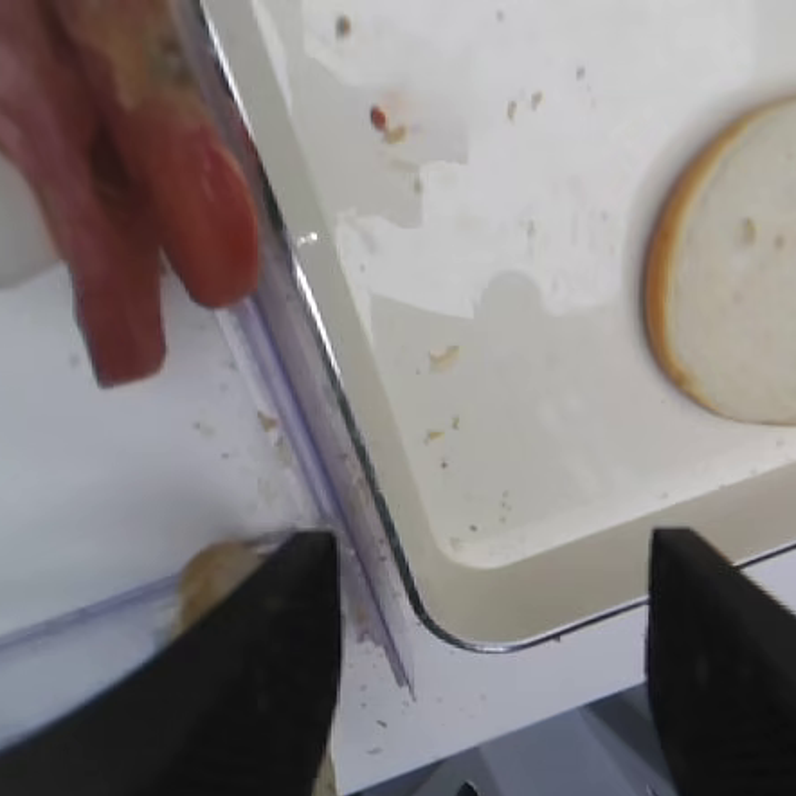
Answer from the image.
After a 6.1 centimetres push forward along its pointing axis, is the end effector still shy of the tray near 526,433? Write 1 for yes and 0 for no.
1

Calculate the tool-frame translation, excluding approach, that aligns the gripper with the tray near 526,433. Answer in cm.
Shift 1.1 centimetres to the right and 3.2 centimetres down.

